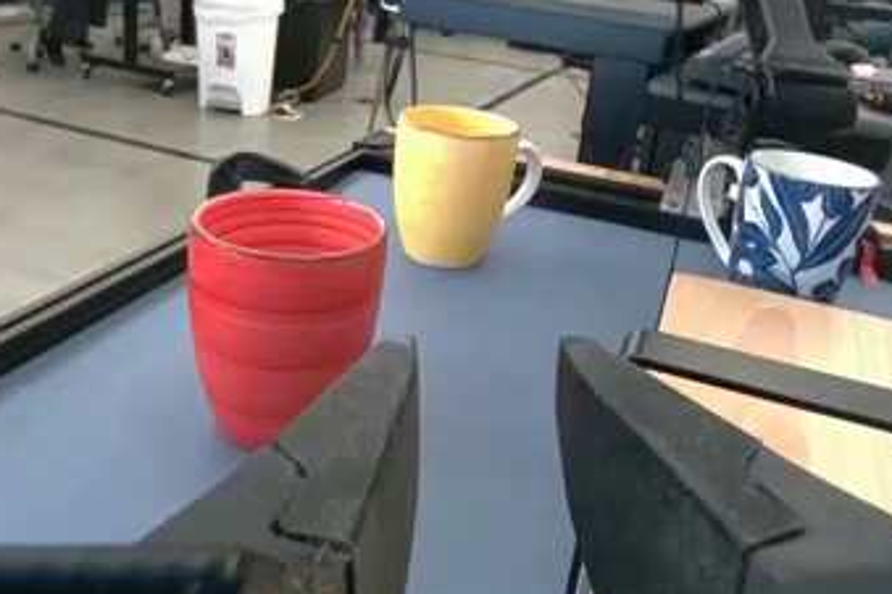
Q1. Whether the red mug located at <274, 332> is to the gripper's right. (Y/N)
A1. N

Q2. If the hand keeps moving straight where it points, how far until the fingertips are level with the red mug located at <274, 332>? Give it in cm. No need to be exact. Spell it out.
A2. Twenty-three centimetres

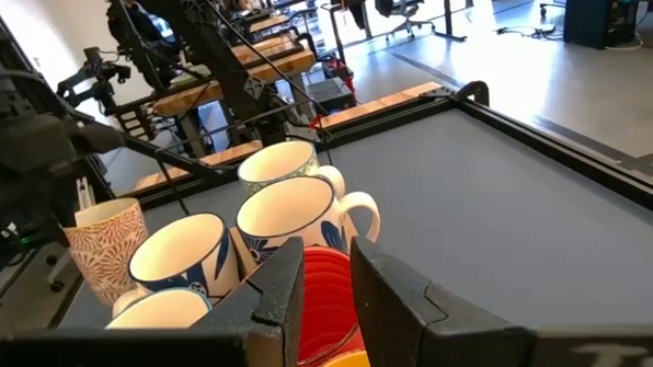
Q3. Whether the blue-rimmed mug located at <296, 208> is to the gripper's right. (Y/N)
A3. N

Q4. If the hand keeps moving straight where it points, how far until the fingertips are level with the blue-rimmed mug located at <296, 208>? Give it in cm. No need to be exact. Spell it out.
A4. Nineteen centimetres

